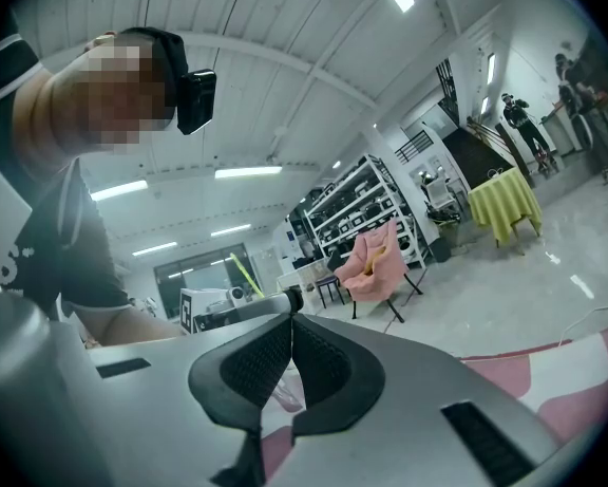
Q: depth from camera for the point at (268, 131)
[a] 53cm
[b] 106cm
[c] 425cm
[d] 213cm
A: d
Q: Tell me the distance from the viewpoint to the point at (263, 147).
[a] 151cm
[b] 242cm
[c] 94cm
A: b
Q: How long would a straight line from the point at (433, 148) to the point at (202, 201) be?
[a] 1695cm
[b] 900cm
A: b
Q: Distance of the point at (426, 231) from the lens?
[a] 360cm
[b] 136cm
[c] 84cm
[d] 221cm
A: d
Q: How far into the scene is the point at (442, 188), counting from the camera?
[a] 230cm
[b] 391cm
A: a
